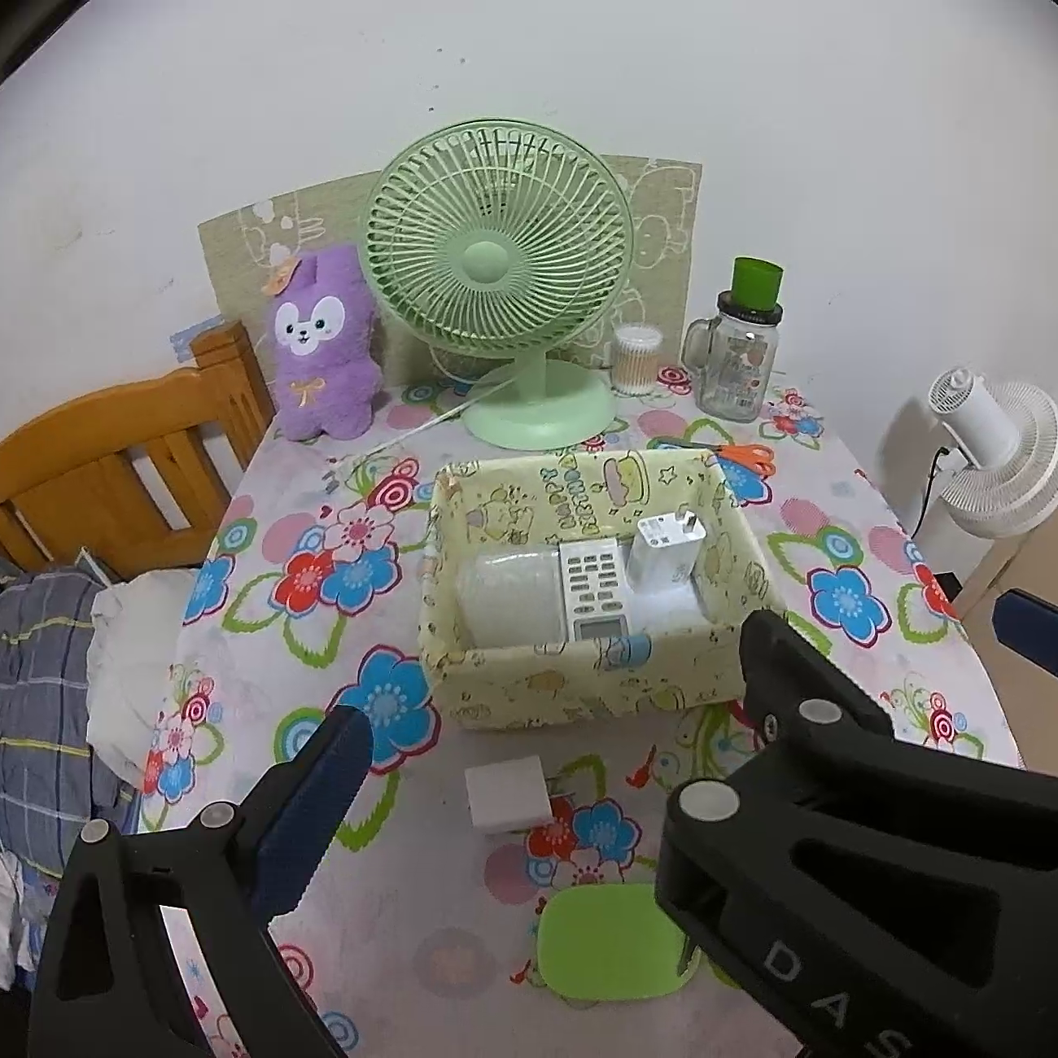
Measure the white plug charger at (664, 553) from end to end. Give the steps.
Actual size ~ 6.3 cm
Opposite edges: (651, 594), (677, 513)
Size in the image = sqrt((677 - 651)**2 + (594 - 513)**2) = 85 px
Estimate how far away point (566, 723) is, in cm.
31.7
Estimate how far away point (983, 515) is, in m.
0.58
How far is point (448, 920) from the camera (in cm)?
23.3
